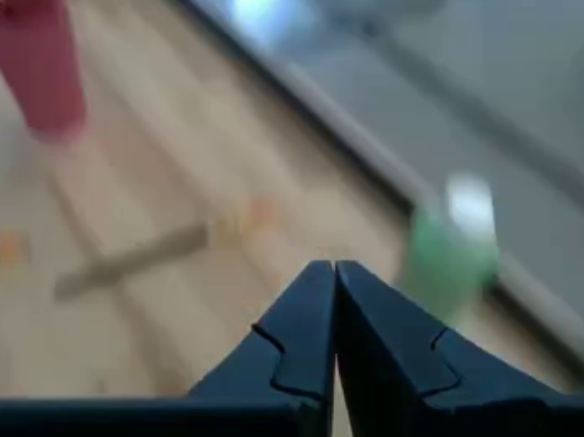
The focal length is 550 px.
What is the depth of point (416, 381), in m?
0.06
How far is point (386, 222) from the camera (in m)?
0.48
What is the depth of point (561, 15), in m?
2.29
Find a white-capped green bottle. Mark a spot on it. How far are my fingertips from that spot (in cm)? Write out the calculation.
Where the fingertips would meet: at (345, 289), depth ≈ 10.9 cm
White-capped green bottle: at (449, 266), depth ≈ 29.4 cm
Ahead = object depth − fingertip depth = 29.4 − 10.9 = 18.5 cm
Right of the fingertips ≈ 7.4 cm
Down from the fingertips ≈ 1.9 cm
Total distance = √(ahead² + right² + down²) = √(18.5² + 7.4² + 1.9²) = 20.0 cm
